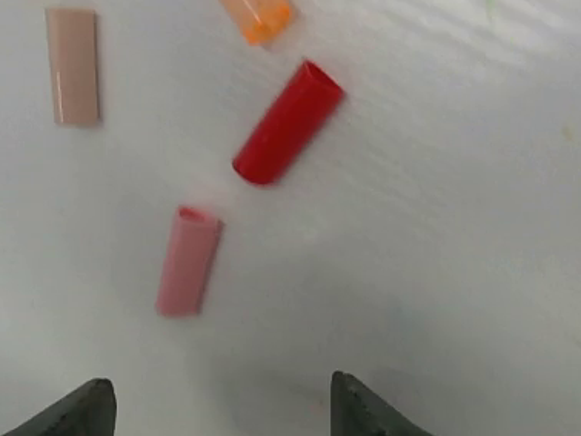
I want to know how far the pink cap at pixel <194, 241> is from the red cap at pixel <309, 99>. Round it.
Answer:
Approximately 2 inches
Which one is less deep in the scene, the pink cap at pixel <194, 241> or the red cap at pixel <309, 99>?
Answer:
The red cap
